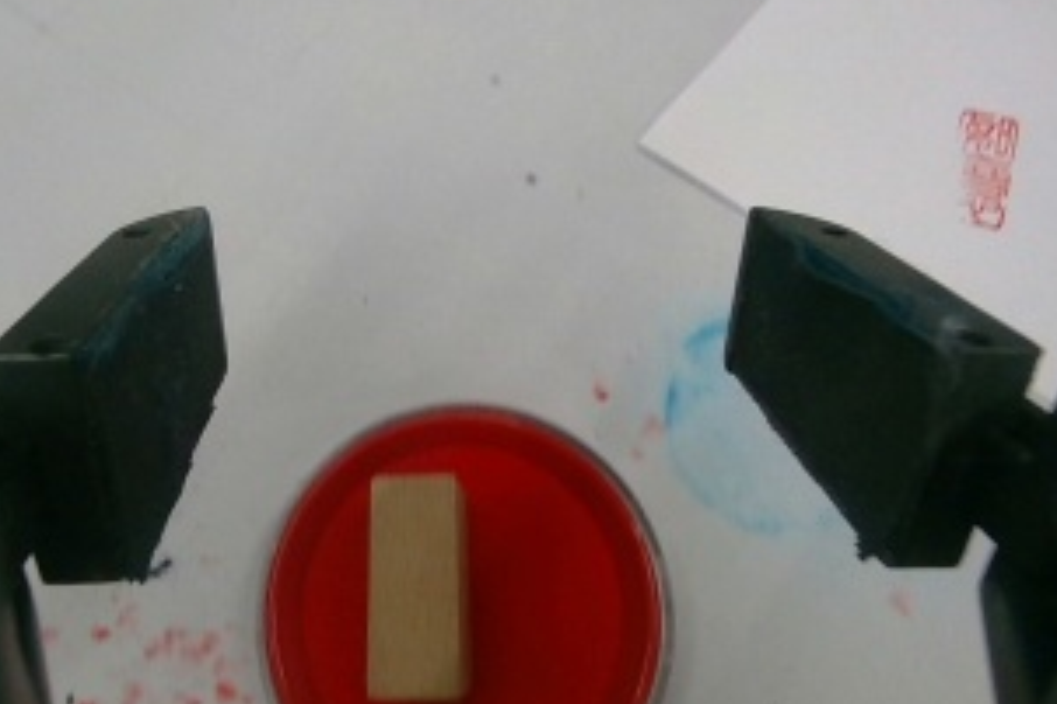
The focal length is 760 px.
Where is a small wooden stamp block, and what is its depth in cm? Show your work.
Position in the image: (418, 583)
Endpoints: (369, 588), (467, 588)
Span in the image = 467 - 369 = 98 px
Real span ≈ 1.6 cm
Distance = focal length · real span / span in the image = 760 · 1.6 / 98 = 12.4 cm
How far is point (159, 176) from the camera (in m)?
0.213
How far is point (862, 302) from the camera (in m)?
0.084
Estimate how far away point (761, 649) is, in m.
0.149
